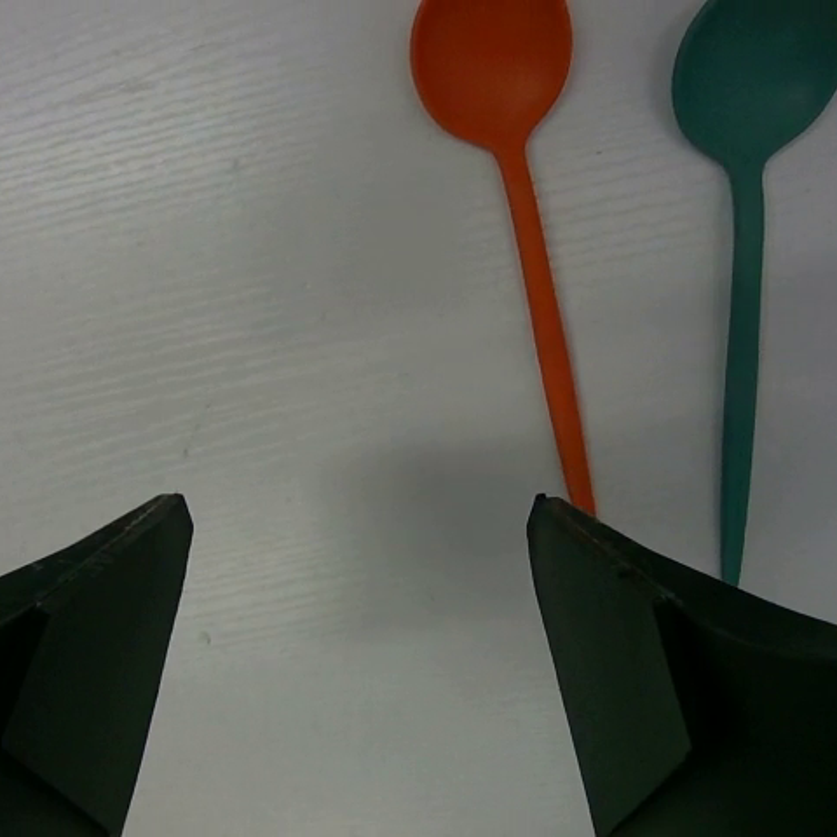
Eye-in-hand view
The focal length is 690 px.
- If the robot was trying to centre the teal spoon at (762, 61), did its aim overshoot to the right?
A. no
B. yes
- A. no
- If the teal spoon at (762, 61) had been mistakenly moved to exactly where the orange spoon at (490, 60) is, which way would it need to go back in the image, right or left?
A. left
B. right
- B. right
